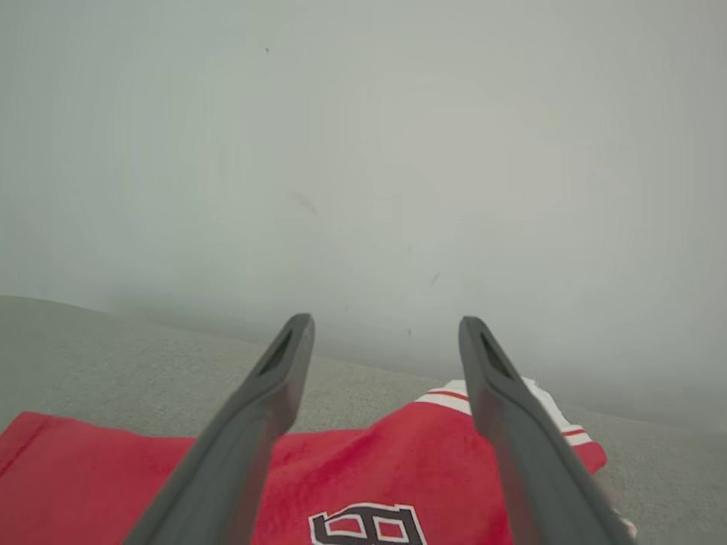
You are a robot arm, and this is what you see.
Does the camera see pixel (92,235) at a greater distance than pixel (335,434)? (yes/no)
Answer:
Yes
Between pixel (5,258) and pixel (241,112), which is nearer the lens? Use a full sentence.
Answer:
Weighing pixel (241,112) against pixel (5,258) for camera distance, the nearer is pixel (241,112).
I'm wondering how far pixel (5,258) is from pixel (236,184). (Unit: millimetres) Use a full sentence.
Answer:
The straight-line distance between pixel (236,184) and pixel (5,258) is 568 mm.
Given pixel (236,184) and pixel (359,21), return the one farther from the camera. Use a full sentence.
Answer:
Of the two, pixel (236,184) and pixel (359,21), the farther is pixel (236,184).
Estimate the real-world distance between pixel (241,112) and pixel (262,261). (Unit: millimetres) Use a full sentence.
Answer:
A straight line from pixel (241,112) to pixel (262,261) would be 183 mm long.
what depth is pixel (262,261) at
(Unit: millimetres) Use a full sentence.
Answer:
The z-distance from the camera to pixel (262,261) is 496 mm.
